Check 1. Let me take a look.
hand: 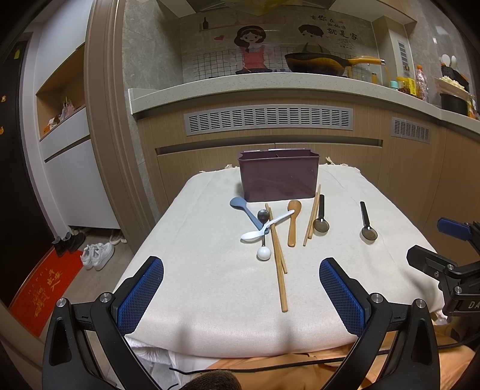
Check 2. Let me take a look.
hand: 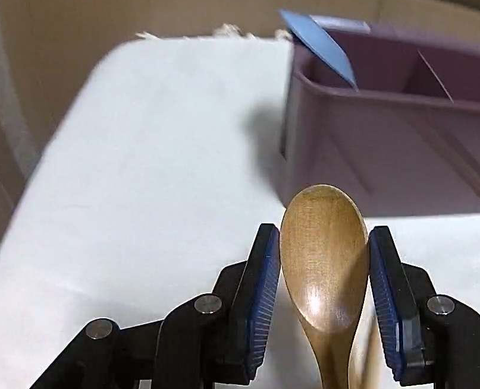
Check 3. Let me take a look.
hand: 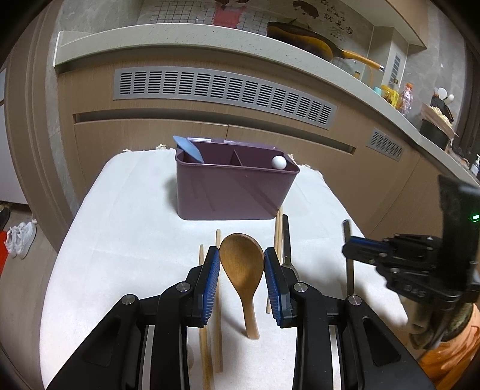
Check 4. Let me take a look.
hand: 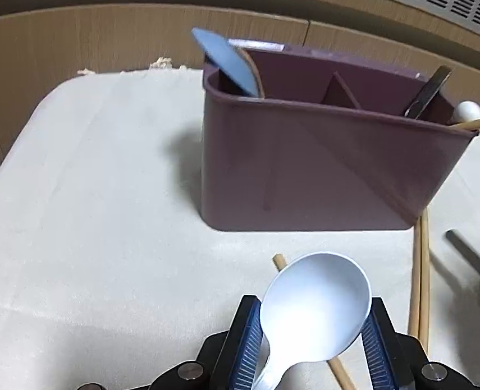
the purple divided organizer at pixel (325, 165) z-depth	0.203m.
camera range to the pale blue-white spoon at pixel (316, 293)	0.119m.
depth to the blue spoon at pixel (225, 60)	0.191m.
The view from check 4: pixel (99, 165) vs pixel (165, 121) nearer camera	Pixel (99, 165).
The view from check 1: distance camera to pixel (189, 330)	0.178m.
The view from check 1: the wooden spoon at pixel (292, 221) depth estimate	0.343m.
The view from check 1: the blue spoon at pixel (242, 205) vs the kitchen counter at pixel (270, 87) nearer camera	The blue spoon.
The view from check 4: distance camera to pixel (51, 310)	0.179m.
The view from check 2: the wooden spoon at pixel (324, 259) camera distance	0.116m.
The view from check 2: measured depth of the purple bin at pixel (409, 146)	0.188m.
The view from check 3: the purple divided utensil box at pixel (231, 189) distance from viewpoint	0.265m.
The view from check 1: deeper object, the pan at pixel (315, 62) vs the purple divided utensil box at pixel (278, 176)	The pan.
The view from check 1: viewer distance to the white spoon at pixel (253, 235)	0.318m.
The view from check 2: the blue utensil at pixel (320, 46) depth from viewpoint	0.187m.
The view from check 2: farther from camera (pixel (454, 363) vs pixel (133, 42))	Pixel (133, 42).
